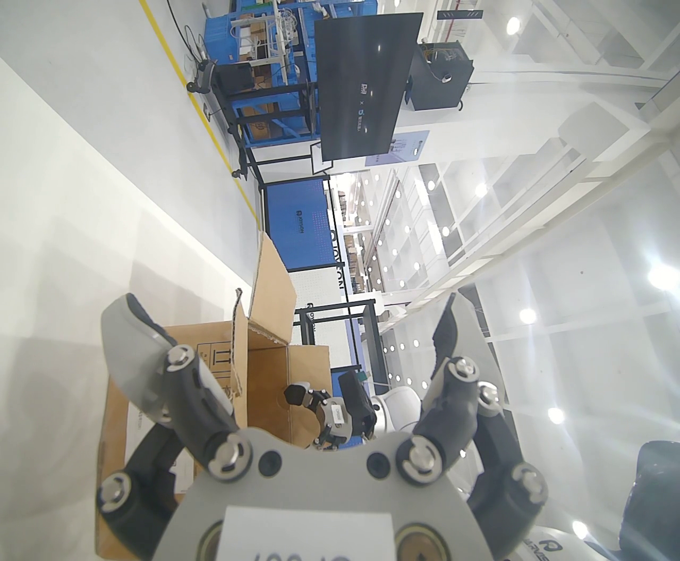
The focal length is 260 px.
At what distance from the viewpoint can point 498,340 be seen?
4555 millimetres

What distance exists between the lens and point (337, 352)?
3.243 meters

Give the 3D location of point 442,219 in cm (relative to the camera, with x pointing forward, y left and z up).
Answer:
(531.9, -248.1, 137.8)

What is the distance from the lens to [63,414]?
0.207 m

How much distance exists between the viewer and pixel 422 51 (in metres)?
2.464

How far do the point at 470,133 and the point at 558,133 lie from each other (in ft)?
4.166

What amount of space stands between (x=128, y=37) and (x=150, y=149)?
1.937ft

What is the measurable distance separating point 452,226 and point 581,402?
3.730m

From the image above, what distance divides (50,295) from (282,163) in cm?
395.0

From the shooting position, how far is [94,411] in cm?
24.1

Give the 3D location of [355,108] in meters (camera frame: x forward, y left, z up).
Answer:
(2.459, -0.301, 1.740)

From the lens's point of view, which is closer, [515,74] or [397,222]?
[515,74]

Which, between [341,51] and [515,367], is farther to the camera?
[515,367]

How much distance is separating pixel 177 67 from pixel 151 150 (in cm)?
89.9

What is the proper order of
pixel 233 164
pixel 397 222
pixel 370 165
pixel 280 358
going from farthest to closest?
pixel 397 222 > pixel 370 165 > pixel 233 164 > pixel 280 358

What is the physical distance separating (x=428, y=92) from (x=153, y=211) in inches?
133.64

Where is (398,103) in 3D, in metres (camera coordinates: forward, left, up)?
(2.459, -0.730, 1.803)

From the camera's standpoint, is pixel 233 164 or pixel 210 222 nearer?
pixel 210 222

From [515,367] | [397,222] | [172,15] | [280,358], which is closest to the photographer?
[280,358]

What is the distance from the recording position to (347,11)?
238.9 centimetres

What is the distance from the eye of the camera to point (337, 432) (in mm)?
422

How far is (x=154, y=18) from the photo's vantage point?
1458mm

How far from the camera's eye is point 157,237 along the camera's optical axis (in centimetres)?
39.0
